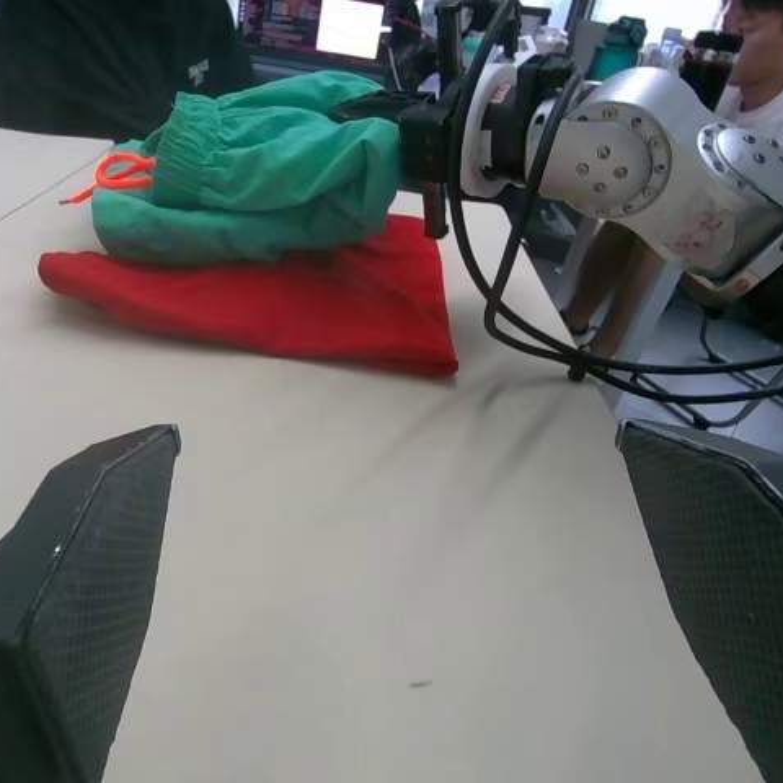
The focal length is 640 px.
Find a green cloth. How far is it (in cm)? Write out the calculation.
Location: (260, 178)
Edges: (93, 197), (398, 151)
Size in the image = sqrt((398 - 93)**2 + (197 - 151)**2) = 308 px
Real size ~ 17.2 cm
Depth = focal length * real size / size in the image = 640 * 17.2 / 308 = 35.7 cm
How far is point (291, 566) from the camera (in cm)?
21.3
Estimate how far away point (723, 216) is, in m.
0.28
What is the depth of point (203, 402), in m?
0.29
